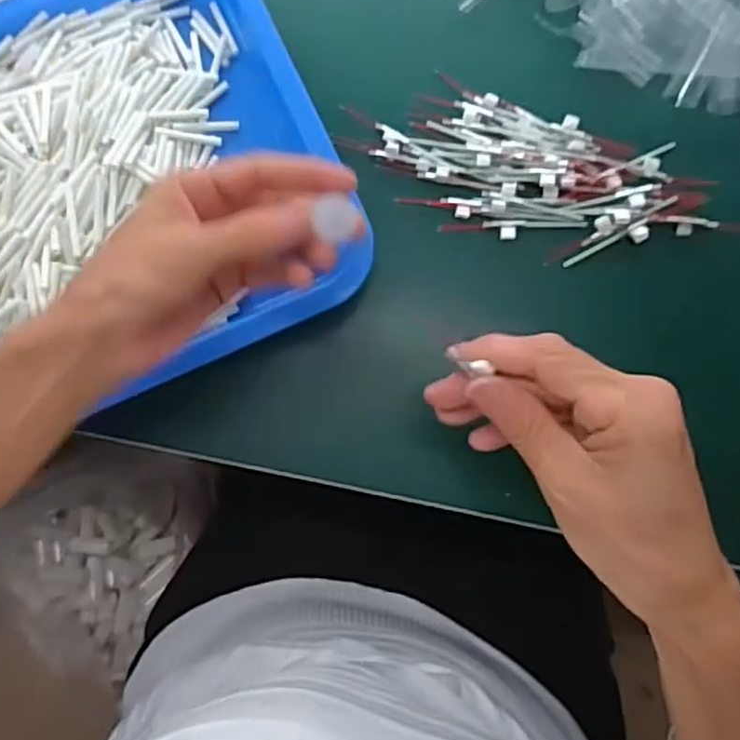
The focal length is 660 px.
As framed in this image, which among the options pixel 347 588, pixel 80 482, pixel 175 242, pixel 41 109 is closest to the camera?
pixel 175 242

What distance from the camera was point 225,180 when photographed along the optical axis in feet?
0.945

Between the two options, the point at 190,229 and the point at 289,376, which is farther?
the point at 289,376

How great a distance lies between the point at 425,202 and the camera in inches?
15.42

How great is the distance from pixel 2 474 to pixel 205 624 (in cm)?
22.5

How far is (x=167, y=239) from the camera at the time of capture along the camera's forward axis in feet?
0.875

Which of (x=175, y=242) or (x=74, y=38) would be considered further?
(x=74, y=38)

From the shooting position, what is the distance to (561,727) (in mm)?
478

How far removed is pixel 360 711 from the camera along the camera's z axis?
12.92 inches

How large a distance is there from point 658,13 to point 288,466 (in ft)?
1.125

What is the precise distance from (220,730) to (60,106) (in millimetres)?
338

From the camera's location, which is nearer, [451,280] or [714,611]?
[714,611]

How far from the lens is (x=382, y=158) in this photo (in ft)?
1.287

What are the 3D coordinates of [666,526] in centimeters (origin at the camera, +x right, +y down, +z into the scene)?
(10.6, 5.4, 25.9)

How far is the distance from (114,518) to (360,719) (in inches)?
26.39

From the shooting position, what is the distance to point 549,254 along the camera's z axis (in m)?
0.393

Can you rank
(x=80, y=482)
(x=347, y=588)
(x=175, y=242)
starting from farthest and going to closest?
(x=80, y=482) → (x=347, y=588) → (x=175, y=242)

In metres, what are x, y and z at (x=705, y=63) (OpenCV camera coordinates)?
(0.198, -0.183, 0.385)

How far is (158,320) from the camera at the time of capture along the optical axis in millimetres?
282

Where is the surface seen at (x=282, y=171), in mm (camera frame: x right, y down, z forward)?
(-40, -89, 285)

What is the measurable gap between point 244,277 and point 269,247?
1.54 inches

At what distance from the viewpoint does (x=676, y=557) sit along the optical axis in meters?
0.262

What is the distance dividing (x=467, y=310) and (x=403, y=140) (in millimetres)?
111
